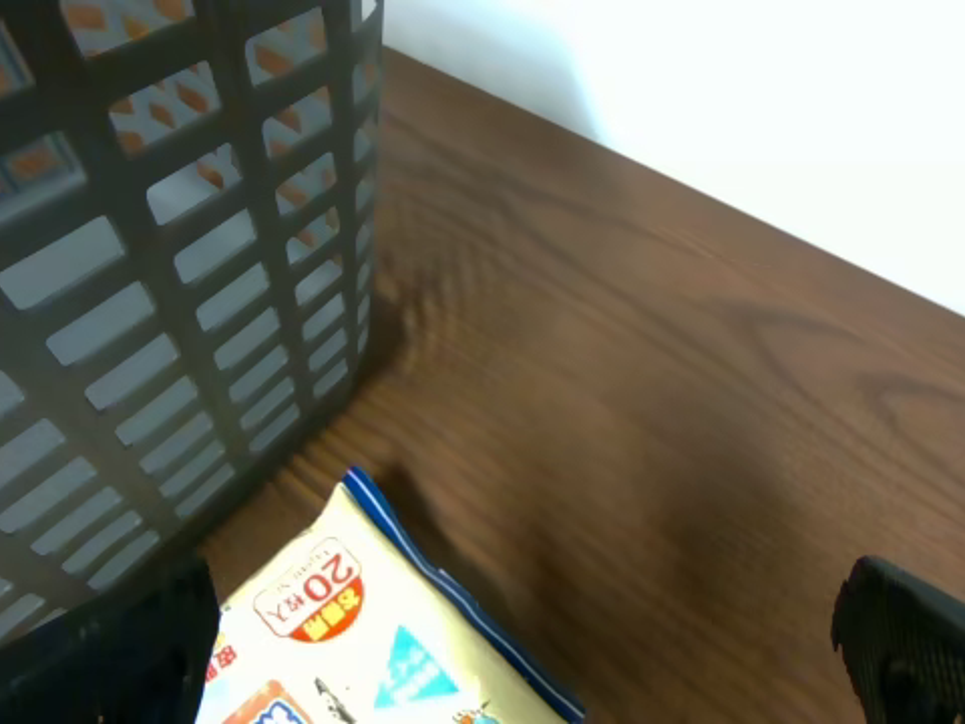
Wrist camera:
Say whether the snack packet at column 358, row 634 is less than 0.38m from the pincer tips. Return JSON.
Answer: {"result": true}
